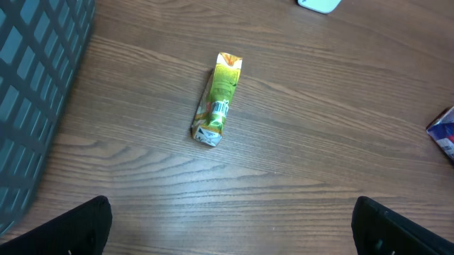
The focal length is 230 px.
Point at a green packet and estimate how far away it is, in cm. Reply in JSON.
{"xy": [208, 123], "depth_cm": 30.8}
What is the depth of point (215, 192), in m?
0.334
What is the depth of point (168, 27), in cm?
39.2
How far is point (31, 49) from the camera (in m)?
0.194
